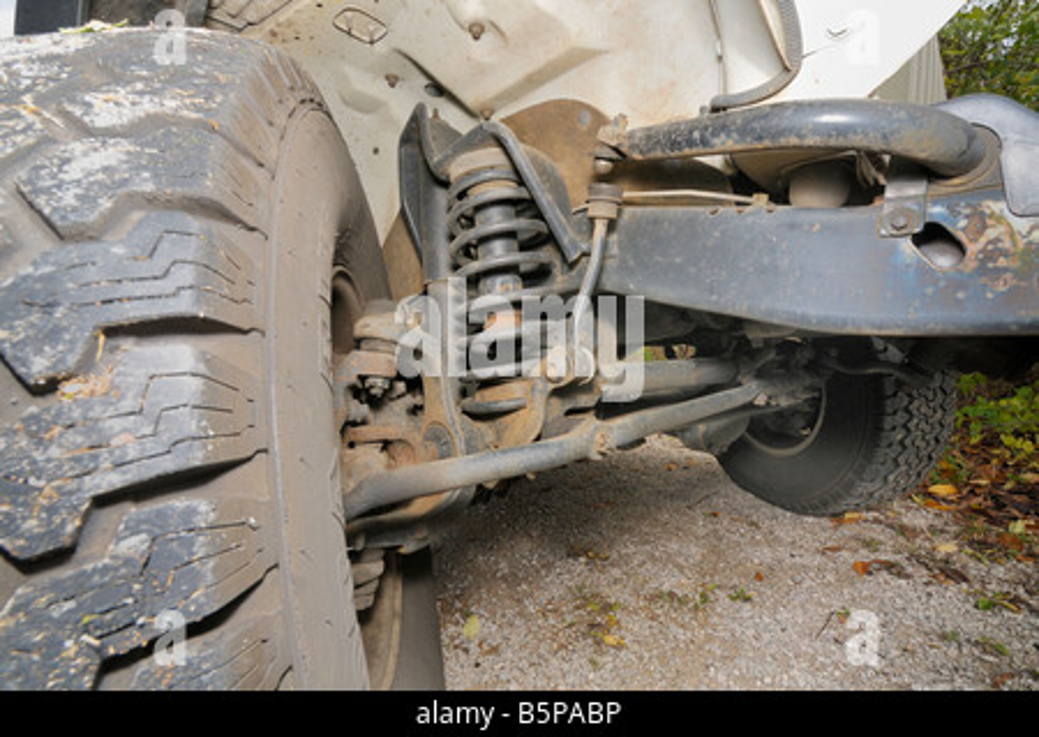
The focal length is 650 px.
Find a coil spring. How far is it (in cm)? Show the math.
Pixel: (497, 255)
Edges: (486, 149), (511, 407)
Size in the image = √((511 − 486)² + (407 − 149)²) = 259 px
True size ≈ 32.0 cm
Depth = focal length × true size / size in the image = 650 × 32.0 / 259 = 80.3 cm
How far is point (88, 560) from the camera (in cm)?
44.1
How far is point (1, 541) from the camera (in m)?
0.430
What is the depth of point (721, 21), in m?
0.718
